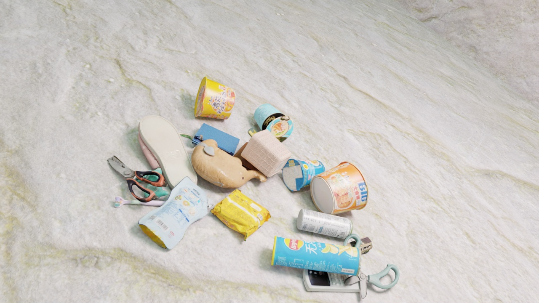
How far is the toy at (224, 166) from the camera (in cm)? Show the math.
Edges: (203, 140), (263, 182)
Physical size across the line of sight ≈ 20.9 cm
Apparent size = √((263 − 203)² + (182 − 140)²) = 73 px
Focal length ≈ 390 px
Distance from the camera = focal length × physical size ÷ apparent size = 390 × 20.9 ÷ 73 = 111.7 cm
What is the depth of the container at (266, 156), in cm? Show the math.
Edges: (249, 138), (283, 167)
Physical size across the line of sight ≈ 13.0 cm
Apparent size = √((283 − 249)² + (167 − 138)²) = 45 px
Distance from the camera = focal length × physical size ÷ apparent size = 390 × 13.0 ÷ 45 = 112.7 cm
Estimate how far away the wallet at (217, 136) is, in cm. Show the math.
Edges: (196, 132), (236, 148)
Physical size across the line of sight ≈ 13.5 cm
Apparent size = √((236 − 196)² + (148 − 132)²) = 43 px
Distance from the camera = focal length × physical size ÷ apparent size = 390 × 13.5 ÷ 43 = 122.4 cm
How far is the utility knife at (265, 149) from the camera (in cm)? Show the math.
Edges: (250, 138), (282, 167)
Physical size across the line of sight ≈ 14.5 cm
Apparent size = √((282 − 250)² + (167 − 138)²) = 43 px
Distance from the camera = focal length × physical size ÷ apparent size = 390 × 14.5 ÷ 43 = 131.5 cm
